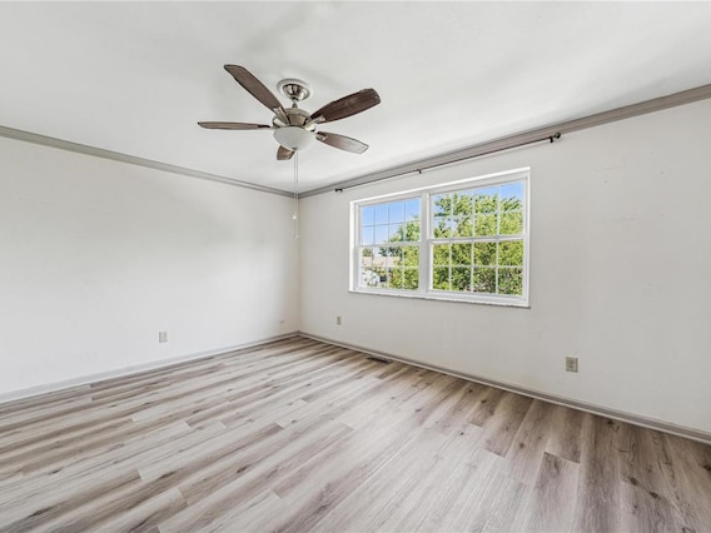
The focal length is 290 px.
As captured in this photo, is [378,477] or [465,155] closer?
[378,477]

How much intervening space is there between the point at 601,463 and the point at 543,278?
4.64ft

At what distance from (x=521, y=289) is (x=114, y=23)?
11.6 feet

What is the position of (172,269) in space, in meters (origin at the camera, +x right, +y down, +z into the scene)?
(-2.27, 0.04, 3.53)

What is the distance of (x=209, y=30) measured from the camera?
1508mm

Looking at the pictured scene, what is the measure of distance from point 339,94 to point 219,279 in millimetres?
2957

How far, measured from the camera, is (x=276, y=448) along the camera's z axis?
1.96 metres

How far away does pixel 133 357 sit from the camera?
321 cm

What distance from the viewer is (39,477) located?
5.46 feet

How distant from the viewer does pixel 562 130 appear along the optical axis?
8.49 feet

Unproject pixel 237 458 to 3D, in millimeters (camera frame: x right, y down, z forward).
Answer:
(-766, 1238, 1858)

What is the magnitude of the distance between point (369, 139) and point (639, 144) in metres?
2.13

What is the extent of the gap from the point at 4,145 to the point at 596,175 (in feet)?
16.9

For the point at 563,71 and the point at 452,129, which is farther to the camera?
the point at 452,129

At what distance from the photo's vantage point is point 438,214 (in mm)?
3505

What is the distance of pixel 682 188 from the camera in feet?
7.06

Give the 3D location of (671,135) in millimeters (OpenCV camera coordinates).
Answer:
(2295, -953, 2186)

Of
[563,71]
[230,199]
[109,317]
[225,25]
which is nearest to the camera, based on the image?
[225,25]

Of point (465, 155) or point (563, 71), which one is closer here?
point (563, 71)

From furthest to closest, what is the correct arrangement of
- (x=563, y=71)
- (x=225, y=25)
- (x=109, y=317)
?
(x=109, y=317)
(x=563, y=71)
(x=225, y=25)

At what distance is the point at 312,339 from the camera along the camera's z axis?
472cm

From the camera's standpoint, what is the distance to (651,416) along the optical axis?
7.38 ft

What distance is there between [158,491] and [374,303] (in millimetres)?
2864
